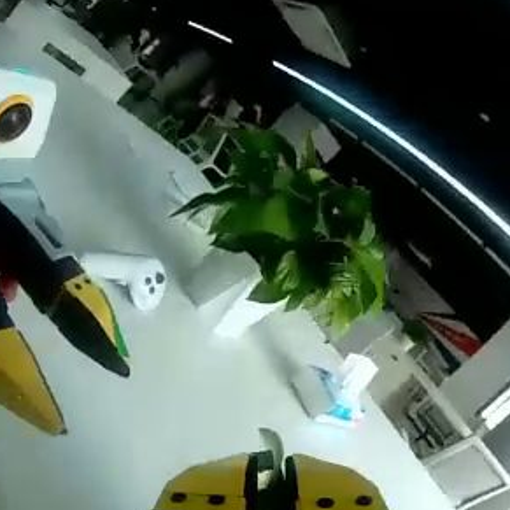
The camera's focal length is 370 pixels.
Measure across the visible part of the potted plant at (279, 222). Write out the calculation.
Actual size ≈ 25.1 cm
Edge pixels: (278, 133), (281, 303)
Size in pixels = sqrt((281 - 278)^2 + (303 - 133)^2) = 170 px
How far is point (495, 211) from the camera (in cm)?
369.5
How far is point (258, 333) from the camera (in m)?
0.739
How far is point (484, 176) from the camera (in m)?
3.449
